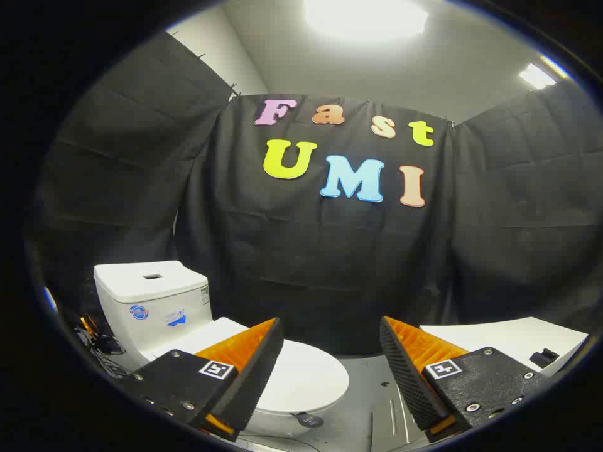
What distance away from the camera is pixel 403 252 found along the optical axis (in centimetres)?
106.9

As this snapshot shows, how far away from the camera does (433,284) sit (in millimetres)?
972

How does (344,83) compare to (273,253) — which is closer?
(273,253)

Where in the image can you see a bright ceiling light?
(366, 16)

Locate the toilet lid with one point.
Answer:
[306,376]

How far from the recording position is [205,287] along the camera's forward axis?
587mm

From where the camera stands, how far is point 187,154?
1.21 meters

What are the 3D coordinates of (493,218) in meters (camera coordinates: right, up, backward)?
(0.994, 0.060, -0.732)

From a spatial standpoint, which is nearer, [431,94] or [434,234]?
[434,234]

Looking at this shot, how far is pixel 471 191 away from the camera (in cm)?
91.5

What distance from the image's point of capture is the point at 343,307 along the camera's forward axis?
1.06 meters

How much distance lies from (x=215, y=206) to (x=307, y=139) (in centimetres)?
76.0

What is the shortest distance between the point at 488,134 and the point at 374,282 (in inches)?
53.98

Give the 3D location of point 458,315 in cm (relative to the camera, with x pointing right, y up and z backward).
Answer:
(86.3, -58.1, -80.0)

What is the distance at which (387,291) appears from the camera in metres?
1.05

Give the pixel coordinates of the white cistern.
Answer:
(152, 301)

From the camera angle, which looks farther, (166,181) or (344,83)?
(344,83)

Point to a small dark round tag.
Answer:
(308, 420)

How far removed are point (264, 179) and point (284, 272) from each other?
63.4 centimetres

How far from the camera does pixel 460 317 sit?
0.78 metres

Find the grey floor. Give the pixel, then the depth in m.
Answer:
(366, 383), 0.680 m

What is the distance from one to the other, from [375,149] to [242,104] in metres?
1.11
